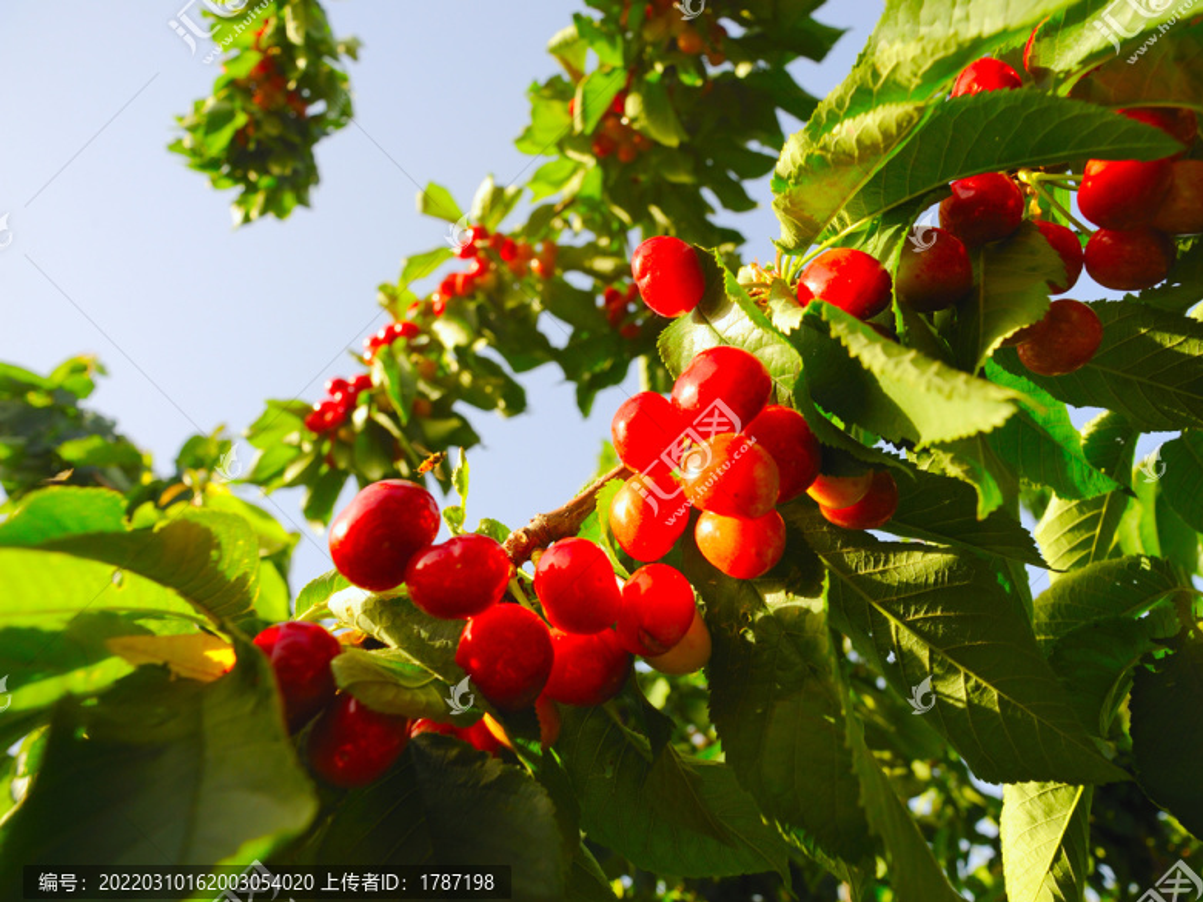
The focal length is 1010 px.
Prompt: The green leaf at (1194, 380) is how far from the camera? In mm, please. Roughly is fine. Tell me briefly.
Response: Roughly 224 mm from the viewpoint.

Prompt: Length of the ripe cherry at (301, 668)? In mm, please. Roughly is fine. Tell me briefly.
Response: Around 18 mm, longest side.

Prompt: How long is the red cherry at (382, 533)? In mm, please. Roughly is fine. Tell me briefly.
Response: I'd put the red cherry at (382, 533) at 23 mm.

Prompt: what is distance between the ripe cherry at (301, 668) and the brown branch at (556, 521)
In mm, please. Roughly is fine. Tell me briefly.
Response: roughly 63 mm

